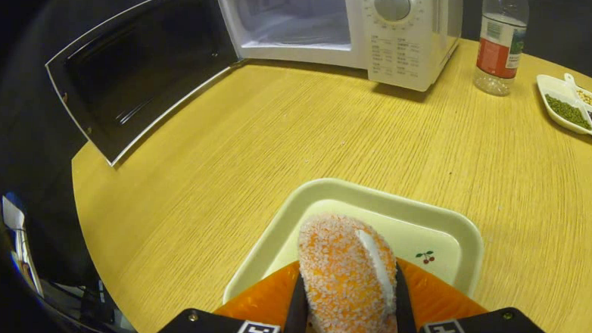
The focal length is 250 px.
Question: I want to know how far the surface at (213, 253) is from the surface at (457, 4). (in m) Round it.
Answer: approx. 0.46 metres

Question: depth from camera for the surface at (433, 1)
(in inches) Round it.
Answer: approx. 6 inches

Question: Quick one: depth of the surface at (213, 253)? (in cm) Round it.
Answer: approx. 19 centimetres

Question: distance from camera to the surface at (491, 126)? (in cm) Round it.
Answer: approx. 20 centimetres

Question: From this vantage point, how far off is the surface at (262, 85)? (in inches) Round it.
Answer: approx. 15 inches

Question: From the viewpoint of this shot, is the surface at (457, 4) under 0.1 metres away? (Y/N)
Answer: N

